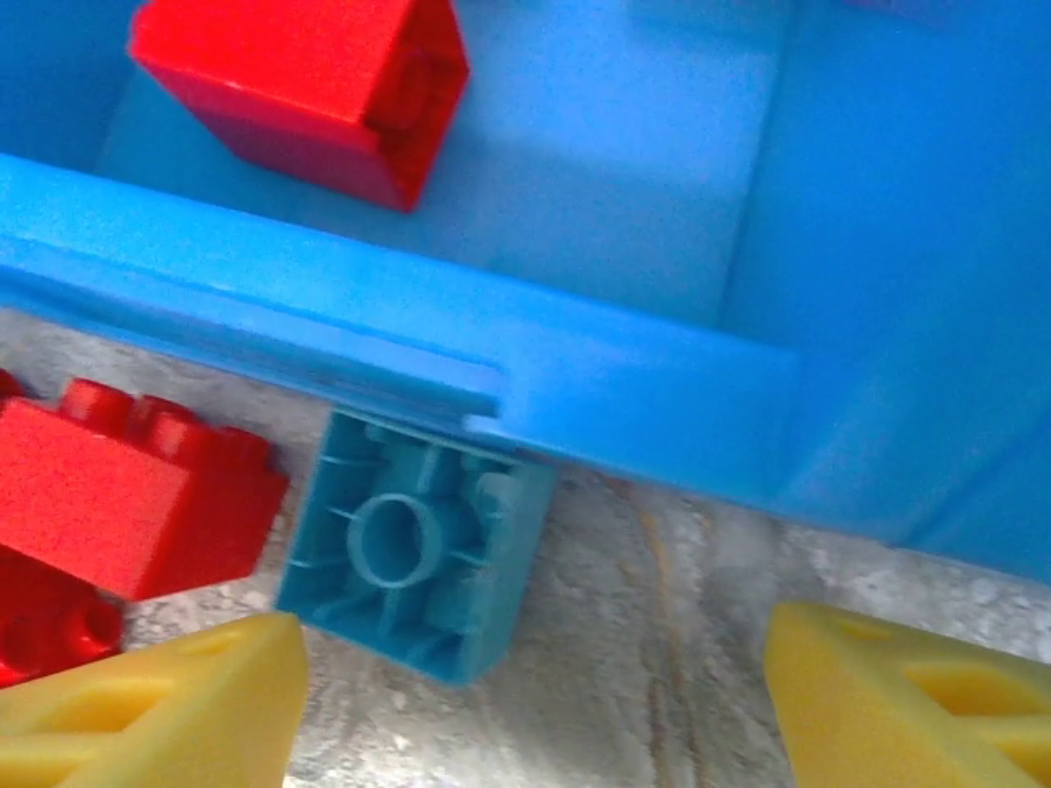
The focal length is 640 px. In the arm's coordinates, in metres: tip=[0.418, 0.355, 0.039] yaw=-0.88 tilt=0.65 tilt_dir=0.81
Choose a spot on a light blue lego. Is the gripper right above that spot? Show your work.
Light blue lego: at (414, 544)
Going straight down, the gripper lands at: (544, 620)
Offset right in the image ≈ -0.018 m
Offset up in the image ≈ 0.014 m
Image right, in the arm's axes = (cos(yaw), sin(yaw)) = (cos(-0.88), sin(-0.88)) = (0.637, -0.771)
Image up, in the arm's axes = (-sin(yaw), cos(yaw)) = (0.771, 0.637)
Move = offset right × image right + offset up × image up = -0.018 × (0.637, -0.771) + 0.014 × (0.771, 0.637) = (-0.001, 0.023) m
New position = tip + move = (0.418, 0.355) + (-0.001, 0.023) = (0.417, 0.378) m
Distance to move = √((-0.001)² + 0.023²) = 0.023 m
Lined up (within 0.02 m)? 0.023 ≥ 0.02, so no
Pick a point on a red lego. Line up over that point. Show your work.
Red lego: at (133, 494)
Going straight down, the gripper lands at: (544, 620)
Offset right in the image ≈ -0.054 m
Offset up in the image ≈ 0.021 m
Image right, in the arm's axes = (cos(yaw), sin(yaw)) = (cos(-0.88), sin(-0.88)) = (0.637, -0.771)
Image up, in the arm's axes = (-sin(yaw), cos(yaw)) = (0.771, 0.637)
Move = offset right × image right + offset up × image up = -0.054 × (0.637, -0.771) + 0.021 × (0.771, 0.637) = (-0.018, 0.055) m
New position = tip + move = (0.418, 0.355) + (-0.018, 0.055) = (0.400, 0.410) m
Distance to move = √((-0.018)² + 0.055²) = 0.058 m
Lined up before the move (within 0.02 m)? 0.058 ≥ 0.02, so no
